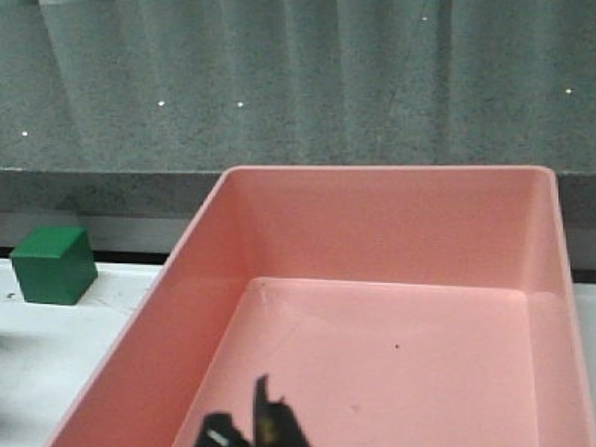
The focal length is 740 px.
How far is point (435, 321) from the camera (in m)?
0.546
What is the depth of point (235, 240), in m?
0.585
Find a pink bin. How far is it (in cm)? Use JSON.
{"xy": [399, 297], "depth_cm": 57.6}
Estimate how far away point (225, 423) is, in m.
0.118
